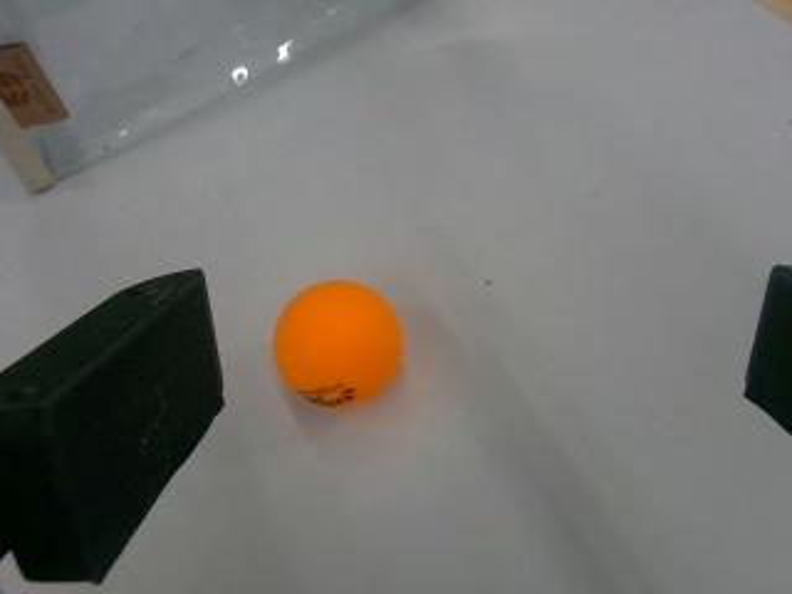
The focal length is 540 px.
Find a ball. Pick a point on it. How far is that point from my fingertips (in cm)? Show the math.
Where the fingertips would meet: pixel (487, 328), depth ≈ 11.2 cm
Ball: pixel (337, 330), depth ≈ 15.4 cm
Forward = object depth - fingertip depth = 15.4 - 11.2 = 4.2 cm
Right of the fingertips ≈ -3.9 cm
Down from the fingertips ≈ 0.3 cm
Distance = √(forward² + right² + down²) = √(4.2² + (-3.9)² + 0.3²) = 5.7 cm
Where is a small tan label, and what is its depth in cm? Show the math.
Pixel: (11, 68)
Opposite edges: (1, 95), (40, 69)
Apparent size = √((40 - 1)² + (95 - 69)²) = 47 px
Actual size ≈ 1.7 cm
Distance from the camera = focal length · actual size / apparent size = 540 · 1.7 / 47 = 19.5 cm
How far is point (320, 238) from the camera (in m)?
0.212
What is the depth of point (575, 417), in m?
0.177
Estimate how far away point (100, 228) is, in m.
0.218
